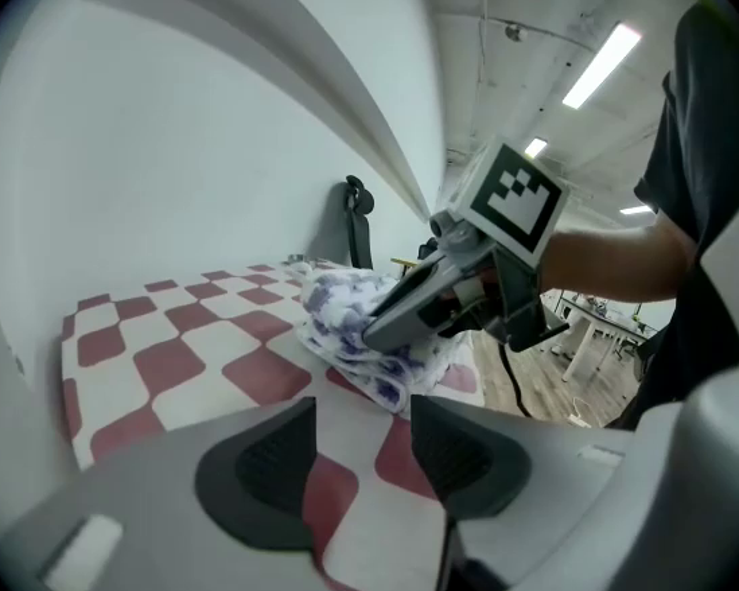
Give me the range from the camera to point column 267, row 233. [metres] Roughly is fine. 0.63
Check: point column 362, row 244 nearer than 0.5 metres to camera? no
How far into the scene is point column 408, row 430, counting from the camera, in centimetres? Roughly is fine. 16
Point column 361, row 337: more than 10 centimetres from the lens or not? yes
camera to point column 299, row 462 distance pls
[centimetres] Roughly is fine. 7
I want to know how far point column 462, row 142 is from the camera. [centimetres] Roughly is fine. 326
